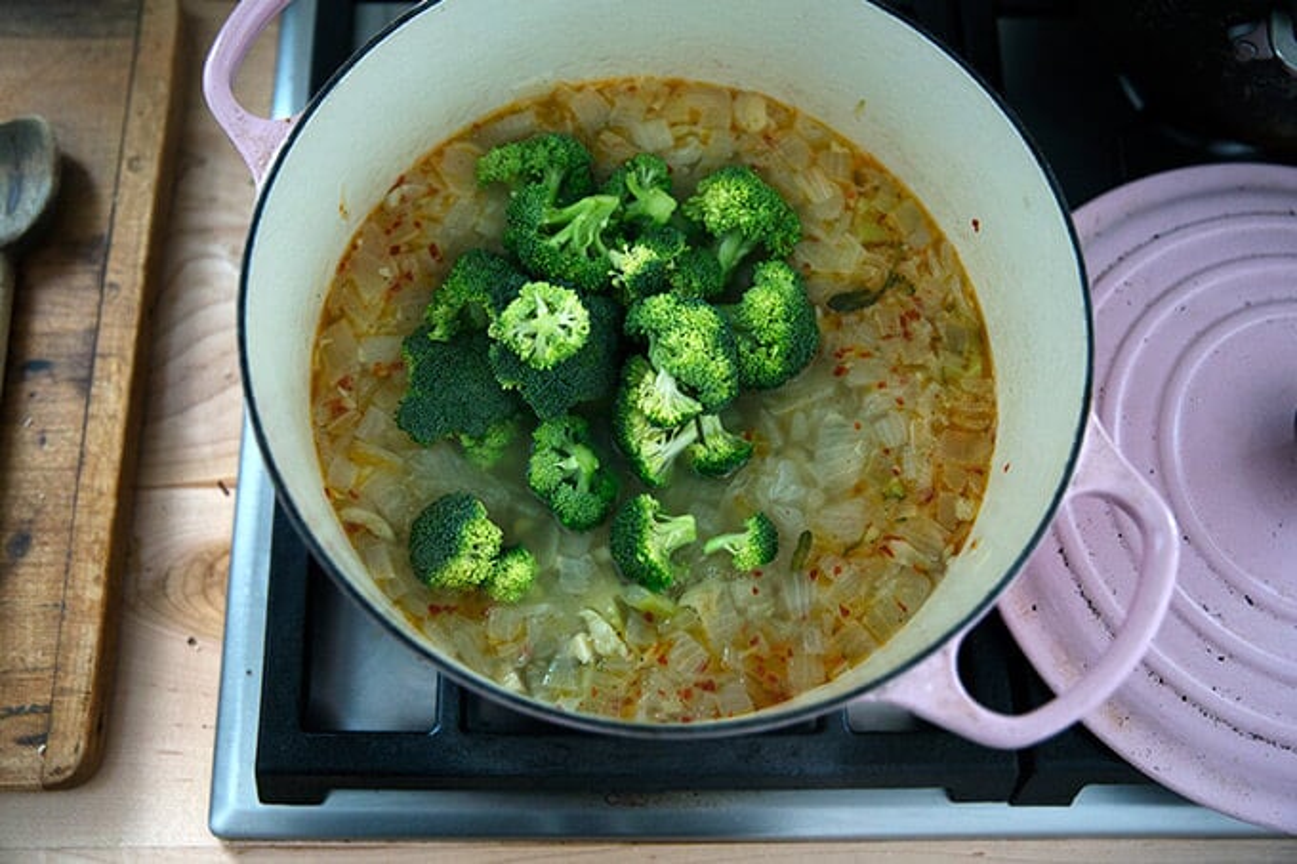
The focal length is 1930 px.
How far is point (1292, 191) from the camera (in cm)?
79.2
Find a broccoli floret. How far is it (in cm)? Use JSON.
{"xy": [773, 327], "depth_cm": 71.2}
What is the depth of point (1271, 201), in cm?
79.1
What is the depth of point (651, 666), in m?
0.70
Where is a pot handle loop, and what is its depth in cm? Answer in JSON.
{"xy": [1120, 655], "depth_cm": 63.0}
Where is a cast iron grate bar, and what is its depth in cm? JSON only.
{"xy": [576, 754], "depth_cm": 72.0}
